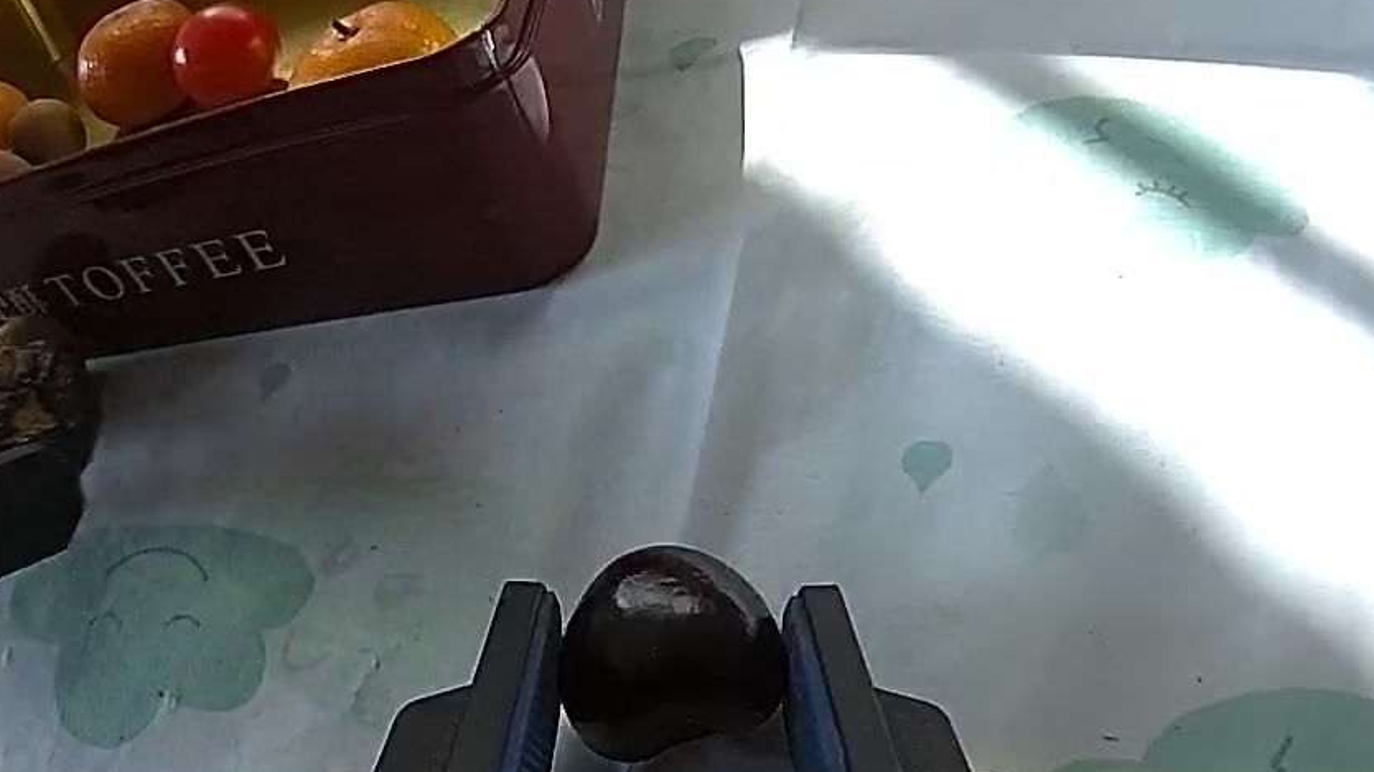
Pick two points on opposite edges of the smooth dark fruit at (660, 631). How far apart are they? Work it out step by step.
Real size ≈ 2.3 cm
Endpoints: (639, 550), (689, 739)
Apparent size = √((689 − 639)² + (739 − 550)²) = 196 px
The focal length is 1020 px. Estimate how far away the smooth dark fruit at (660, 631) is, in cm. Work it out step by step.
Depth = focal length × real size ÷ apparent size = 1020 × 2.3 ÷ 196 = 12.0 cm
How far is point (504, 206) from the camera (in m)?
0.172
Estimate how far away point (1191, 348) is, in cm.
14.5
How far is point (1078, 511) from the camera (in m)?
0.132
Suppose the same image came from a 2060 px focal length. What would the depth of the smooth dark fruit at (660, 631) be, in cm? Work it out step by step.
Depth = focal length × real size ÷ apparent size = 2060 × 2.3 ÷ 196 = 24.2 cm
